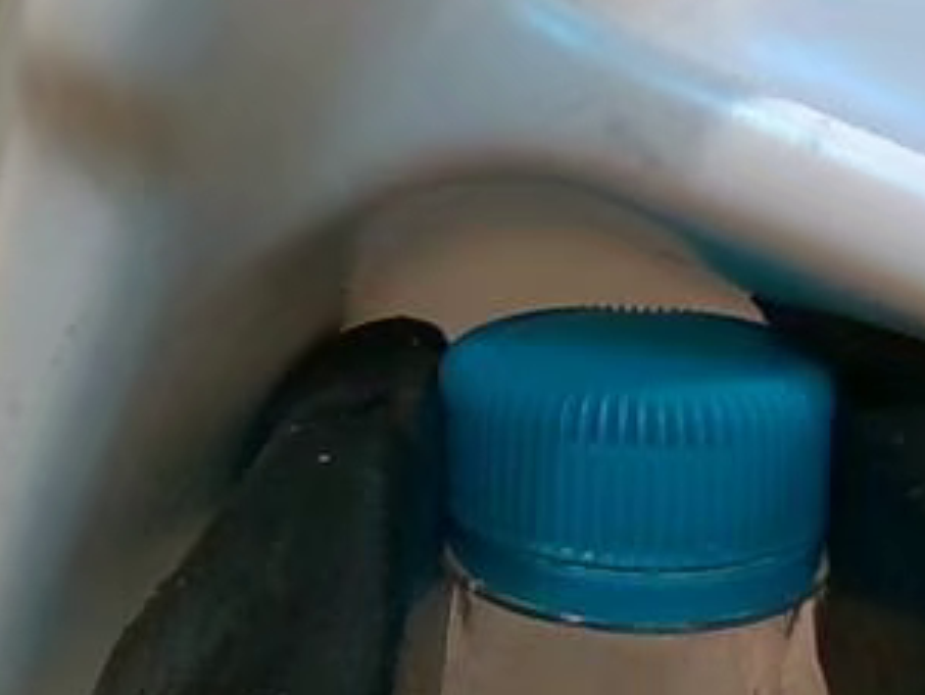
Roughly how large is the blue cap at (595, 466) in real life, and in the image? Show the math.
Actual size ≈ 2.6 cm
Opposite edges: (447, 459), (827, 479)
Size in pixels = √((827 - 447)² + (479 - 459)²) = 381 px
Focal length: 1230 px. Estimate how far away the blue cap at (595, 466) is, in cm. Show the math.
Depth = focal length · actual size / size in pixels = 1230 · 2.6 / 381 = 8.4 cm
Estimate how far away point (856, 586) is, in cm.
8.2
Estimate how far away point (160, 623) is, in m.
0.065
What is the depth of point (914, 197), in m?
0.065
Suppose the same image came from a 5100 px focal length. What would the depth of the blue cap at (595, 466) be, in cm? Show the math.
Depth = focal length · actual size / size in pixels = 5100 · 2.6 / 381 = 34.8 cm
